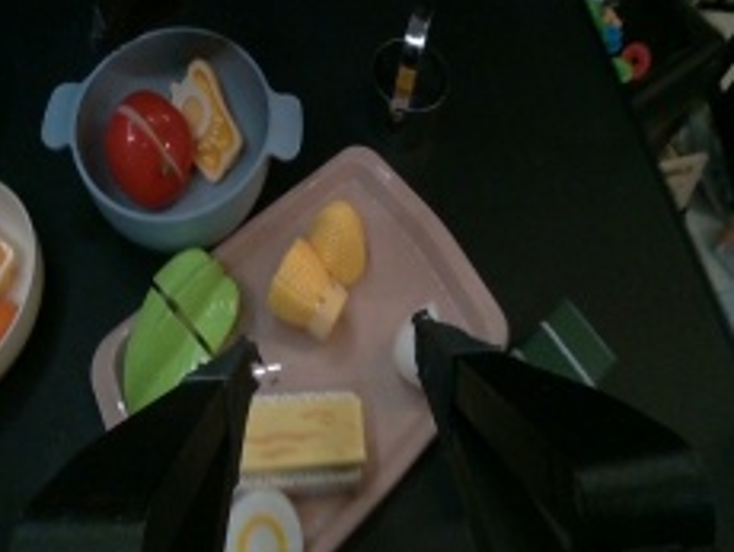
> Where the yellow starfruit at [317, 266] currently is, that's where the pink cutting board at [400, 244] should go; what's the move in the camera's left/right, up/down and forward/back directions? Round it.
2 in left, 0 in down and 2 in back
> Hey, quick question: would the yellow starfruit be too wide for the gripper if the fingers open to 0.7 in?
Yep
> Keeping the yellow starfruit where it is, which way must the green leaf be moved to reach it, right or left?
Right
